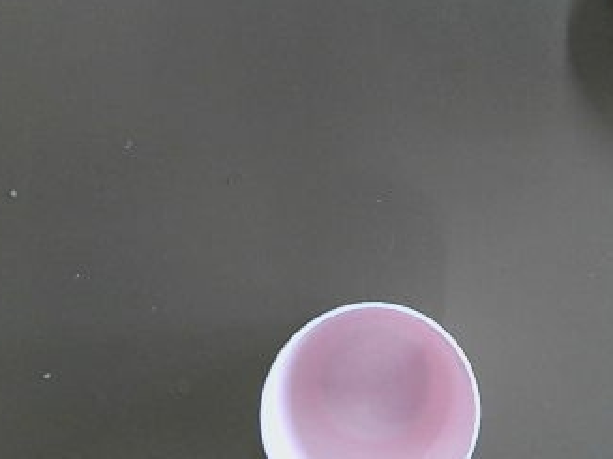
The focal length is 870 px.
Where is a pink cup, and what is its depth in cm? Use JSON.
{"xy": [370, 407], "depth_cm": 38.0}
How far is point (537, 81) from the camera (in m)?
0.399
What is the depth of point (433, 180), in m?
0.392
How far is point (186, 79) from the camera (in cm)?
39.2
